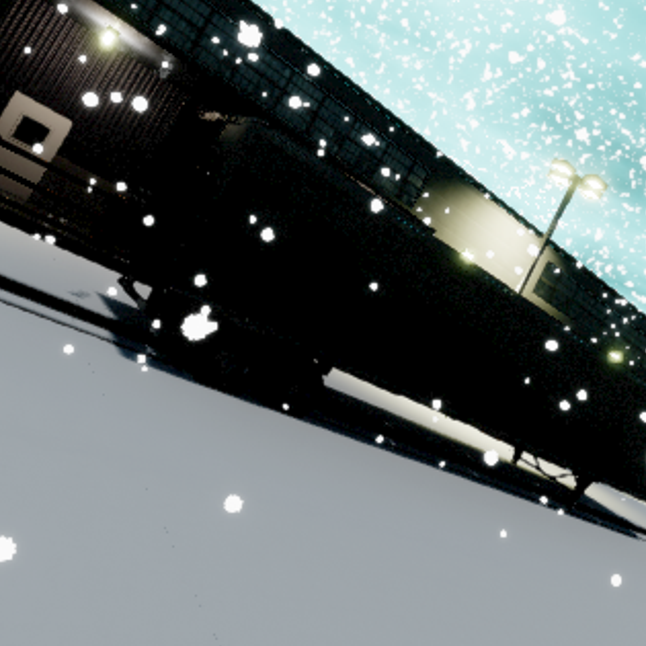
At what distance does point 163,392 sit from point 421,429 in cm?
808

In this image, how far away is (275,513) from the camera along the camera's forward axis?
6676 millimetres

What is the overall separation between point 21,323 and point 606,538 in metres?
13.3

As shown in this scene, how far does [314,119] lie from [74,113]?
259 inches

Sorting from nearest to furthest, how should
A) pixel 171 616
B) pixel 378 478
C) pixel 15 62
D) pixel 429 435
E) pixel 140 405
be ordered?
pixel 171 616
pixel 140 405
pixel 378 478
pixel 429 435
pixel 15 62

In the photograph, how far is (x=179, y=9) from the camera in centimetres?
1769

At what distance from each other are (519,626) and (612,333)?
24933mm

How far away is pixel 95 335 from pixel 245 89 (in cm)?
1123

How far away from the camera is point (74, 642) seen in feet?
11.9

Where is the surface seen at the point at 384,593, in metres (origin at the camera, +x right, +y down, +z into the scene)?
(0.61, 2.41, 6.02)

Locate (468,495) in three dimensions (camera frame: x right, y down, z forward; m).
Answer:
(2.81, 3.19, 12.17)

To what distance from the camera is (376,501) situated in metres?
8.78

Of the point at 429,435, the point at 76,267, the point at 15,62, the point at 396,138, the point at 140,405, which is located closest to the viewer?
the point at 140,405

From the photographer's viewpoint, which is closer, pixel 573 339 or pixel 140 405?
pixel 140 405

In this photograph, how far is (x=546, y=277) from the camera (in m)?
26.0

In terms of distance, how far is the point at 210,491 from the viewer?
6.45m

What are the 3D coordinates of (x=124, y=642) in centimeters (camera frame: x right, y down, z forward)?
(-100, 168, 380)

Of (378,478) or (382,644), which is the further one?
(378,478)

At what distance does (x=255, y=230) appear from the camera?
10.1m

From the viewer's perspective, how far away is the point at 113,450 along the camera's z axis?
20.7ft

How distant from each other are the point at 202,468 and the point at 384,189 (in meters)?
16.2

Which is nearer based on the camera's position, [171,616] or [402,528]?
[171,616]

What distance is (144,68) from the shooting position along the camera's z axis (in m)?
19.5
